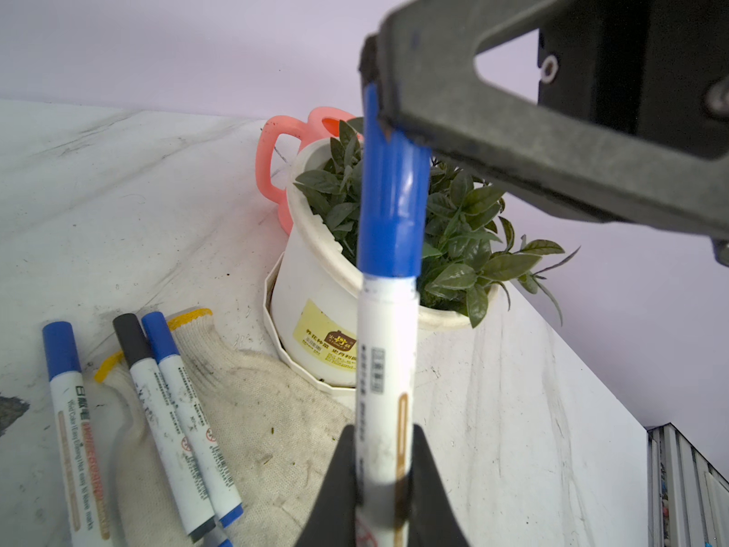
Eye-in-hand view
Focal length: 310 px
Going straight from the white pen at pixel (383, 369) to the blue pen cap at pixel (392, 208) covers 1.2 in.
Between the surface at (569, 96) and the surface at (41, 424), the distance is 11.5 in.
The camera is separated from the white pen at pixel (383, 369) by 2.4 in.
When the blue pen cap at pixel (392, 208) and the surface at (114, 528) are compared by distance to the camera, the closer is the blue pen cap at pixel (392, 208).
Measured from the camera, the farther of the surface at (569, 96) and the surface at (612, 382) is the surface at (612, 382).
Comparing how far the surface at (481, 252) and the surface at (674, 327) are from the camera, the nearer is the surface at (481, 252).
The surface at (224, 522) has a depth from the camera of 7.2 in.
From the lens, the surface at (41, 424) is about 7.4 in away.
